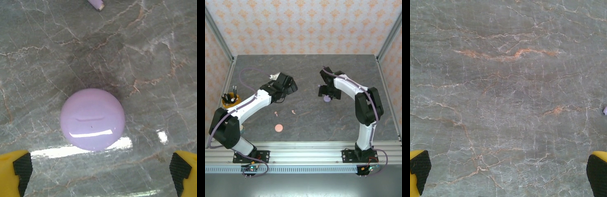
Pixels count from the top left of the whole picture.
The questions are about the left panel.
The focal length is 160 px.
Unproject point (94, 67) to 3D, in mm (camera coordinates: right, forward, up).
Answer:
(-3, 123, 24)

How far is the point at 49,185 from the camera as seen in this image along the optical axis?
15.7cm

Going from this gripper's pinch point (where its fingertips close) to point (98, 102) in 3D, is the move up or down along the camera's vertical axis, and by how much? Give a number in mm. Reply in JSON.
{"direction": "up", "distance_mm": 32}

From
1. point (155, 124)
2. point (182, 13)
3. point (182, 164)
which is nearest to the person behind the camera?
point (182, 164)

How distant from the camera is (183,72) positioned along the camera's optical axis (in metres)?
0.12

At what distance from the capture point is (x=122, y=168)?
14.9 centimetres

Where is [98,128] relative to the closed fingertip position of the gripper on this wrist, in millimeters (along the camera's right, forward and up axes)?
(-1, 20, 13)

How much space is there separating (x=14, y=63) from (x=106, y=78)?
0.07m

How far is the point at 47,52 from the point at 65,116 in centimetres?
5.0

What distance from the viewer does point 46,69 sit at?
12.5cm

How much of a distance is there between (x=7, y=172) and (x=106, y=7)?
4.48 inches

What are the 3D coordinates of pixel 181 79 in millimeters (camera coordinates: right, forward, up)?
(65, 124, 15)

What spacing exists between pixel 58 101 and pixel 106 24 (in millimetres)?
70

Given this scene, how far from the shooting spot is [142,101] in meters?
0.13

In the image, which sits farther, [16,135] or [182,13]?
[16,135]

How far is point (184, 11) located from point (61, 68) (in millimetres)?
97

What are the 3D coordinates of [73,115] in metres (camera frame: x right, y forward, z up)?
(-0.018, 0.113, -0.012)

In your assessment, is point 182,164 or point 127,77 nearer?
point 182,164

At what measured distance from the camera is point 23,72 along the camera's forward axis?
12.6 cm

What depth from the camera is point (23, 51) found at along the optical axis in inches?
4.76

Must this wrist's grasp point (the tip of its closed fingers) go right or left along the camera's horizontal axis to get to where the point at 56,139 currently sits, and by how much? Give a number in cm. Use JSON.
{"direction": "left", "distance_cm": 3.9}

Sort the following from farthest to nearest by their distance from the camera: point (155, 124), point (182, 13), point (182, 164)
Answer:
point (155, 124) > point (182, 13) > point (182, 164)

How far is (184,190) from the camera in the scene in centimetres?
7.9

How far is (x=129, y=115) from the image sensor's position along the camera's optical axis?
13.4 centimetres

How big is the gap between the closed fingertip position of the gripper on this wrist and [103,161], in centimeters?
5.9

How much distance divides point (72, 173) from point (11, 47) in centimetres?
12.0

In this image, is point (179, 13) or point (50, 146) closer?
point (179, 13)
